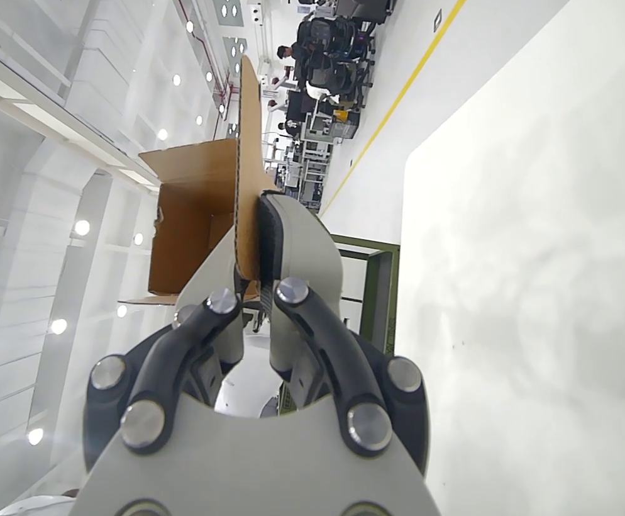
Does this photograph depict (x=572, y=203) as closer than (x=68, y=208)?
Yes

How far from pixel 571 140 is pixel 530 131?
5.5cm

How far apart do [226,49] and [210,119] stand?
1.802m

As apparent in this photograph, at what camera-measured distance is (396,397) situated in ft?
0.243

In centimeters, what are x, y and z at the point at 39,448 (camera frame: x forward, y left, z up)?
(379.4, 381.1, -274.2)

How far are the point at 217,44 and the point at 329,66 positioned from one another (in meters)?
4.147

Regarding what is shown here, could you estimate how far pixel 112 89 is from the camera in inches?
151.17

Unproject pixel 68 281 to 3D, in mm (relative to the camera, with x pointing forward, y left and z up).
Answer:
(4043, 3684, -406)

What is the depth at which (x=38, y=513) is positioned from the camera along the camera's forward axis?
13.39 inches

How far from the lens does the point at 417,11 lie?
8.659ft

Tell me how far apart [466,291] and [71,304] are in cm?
527.4

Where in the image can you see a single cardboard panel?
[248,149]

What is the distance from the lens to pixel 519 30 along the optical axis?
4.222 ft

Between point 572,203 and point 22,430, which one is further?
point 22,430

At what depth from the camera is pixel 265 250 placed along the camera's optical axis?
0.373 feet

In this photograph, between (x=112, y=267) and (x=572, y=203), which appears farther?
(x=112, y=267)

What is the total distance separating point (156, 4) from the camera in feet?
13.896

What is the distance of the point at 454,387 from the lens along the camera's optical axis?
1.433ft
